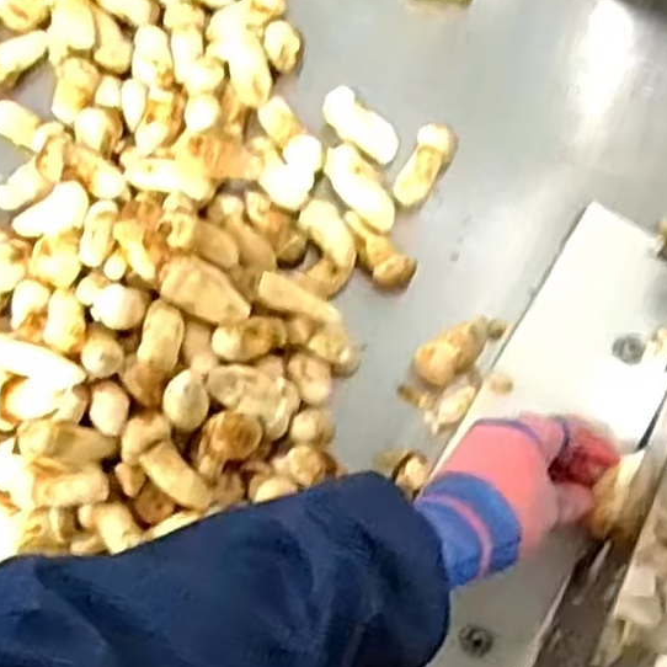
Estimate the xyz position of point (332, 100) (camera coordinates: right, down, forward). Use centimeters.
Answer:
(0.0, -15.2, 58.9)

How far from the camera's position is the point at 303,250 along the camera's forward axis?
1.876 ft

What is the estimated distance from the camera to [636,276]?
0.577 metres

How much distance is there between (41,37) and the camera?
590mm

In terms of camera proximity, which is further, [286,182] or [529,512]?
[286,182]

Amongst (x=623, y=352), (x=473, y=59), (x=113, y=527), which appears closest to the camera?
(x=113, y=527)

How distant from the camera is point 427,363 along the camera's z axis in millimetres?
546

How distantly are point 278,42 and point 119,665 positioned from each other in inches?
16.32

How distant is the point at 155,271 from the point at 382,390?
0.532 ft

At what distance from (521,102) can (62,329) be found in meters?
0.335

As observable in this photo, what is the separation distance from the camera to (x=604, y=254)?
0.582m

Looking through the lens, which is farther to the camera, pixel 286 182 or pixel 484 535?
pixel 286 182

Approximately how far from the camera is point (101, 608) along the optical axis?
31.5 cm

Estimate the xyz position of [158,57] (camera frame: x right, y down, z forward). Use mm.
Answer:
(-114, -179, 583)

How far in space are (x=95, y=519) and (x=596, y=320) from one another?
32.5cm

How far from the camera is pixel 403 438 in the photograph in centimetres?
56.2

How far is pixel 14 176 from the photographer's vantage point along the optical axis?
0.562 metres

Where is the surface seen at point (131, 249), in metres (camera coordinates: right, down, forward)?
(-0.117, -0.049, 0.518)

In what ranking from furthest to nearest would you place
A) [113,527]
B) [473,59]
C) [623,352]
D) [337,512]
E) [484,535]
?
[473,59], [623,352], [113,527], [484,535], [337,512]

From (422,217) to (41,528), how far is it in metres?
0.304

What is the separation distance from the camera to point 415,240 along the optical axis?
1.944 feet

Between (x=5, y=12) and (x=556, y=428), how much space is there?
1.440 ft
